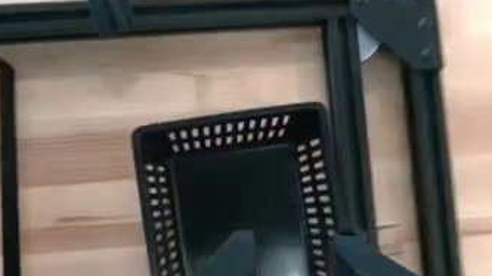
**I need to line up with the black basket seen at (235,168). How far sideways? Answer in meters. Use signs: + is right.**
-0.020

**How far forward along the approach axis does the black basket seen at (235,168) sit relative to the gripper's fingertips? Answer in meters.**
0.211

